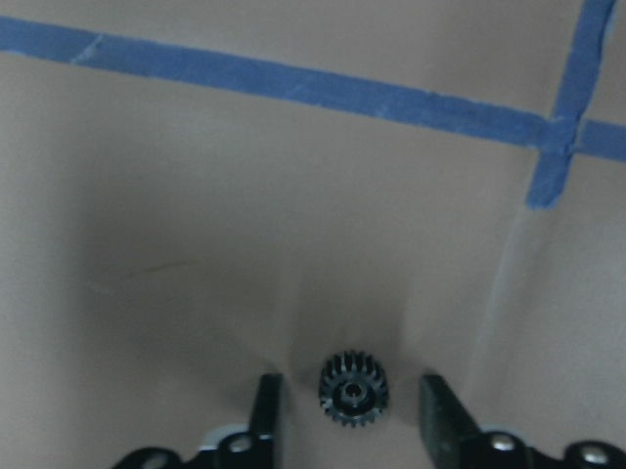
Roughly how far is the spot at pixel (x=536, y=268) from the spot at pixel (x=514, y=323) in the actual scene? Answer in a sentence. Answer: The distance of the spot at pixel (x=536, y=268) from the spot at pixel (x=514, y=323) is about 0.8 inches.
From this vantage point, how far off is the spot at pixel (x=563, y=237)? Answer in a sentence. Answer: The distance between the lens and the spot at pixel (x=563, y=237) is 5.4 inches.
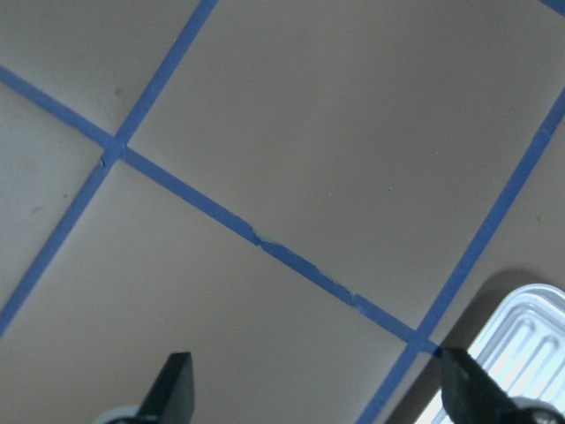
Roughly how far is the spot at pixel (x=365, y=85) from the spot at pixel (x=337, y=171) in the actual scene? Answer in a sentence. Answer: The distance of the spot at pixel (x=365, y=85) from the spot at pixel (x=337, y=171) is about 2.4 inches.
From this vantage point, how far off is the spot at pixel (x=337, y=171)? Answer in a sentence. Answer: The distance between the lens and the spot at pixel (x=337, y=171) is 10.8 inches.
